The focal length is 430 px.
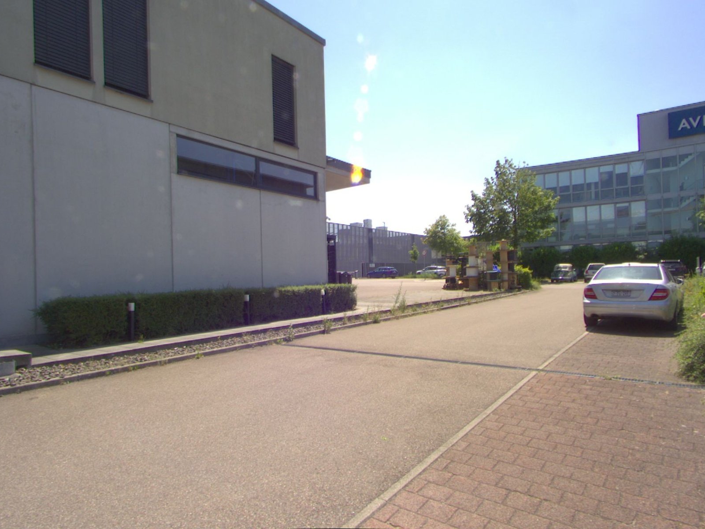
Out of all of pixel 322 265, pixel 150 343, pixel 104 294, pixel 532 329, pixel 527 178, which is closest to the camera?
pixel 150 343

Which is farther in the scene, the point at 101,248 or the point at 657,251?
the point at 657,251

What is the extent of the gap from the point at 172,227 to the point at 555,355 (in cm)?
869

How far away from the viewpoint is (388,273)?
54657 millimetres

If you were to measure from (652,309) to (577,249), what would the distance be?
35.3 metres

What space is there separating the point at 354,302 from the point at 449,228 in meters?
36.3

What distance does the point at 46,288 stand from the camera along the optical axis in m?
8.22

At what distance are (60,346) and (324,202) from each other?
938cm

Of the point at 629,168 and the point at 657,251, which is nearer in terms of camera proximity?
the point at 657,251

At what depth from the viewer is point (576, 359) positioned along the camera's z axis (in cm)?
692

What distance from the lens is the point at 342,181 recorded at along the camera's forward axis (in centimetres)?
1715

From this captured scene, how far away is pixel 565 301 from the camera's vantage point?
1877 centimetres

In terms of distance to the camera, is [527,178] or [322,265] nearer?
[322,265]

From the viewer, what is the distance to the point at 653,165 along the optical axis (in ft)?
139

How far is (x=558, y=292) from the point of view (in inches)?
1011

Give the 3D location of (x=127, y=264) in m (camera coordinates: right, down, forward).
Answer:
(-5.03, 0.00, 9.48)

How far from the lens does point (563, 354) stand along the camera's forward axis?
7.40m

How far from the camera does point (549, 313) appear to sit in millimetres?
14217

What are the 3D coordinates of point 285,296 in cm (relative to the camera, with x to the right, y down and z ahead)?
(-183, 84, 1169)

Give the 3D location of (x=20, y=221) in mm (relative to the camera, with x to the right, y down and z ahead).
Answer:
(-6232, -773, 7878)

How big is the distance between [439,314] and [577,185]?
35990mm

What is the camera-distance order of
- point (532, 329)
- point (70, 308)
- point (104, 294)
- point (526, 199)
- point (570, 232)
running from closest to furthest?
point (70, 308)
point (104, 294)
point (532, 329)
point (526, 199)
point (570, 232)

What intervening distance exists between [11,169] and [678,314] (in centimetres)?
1369
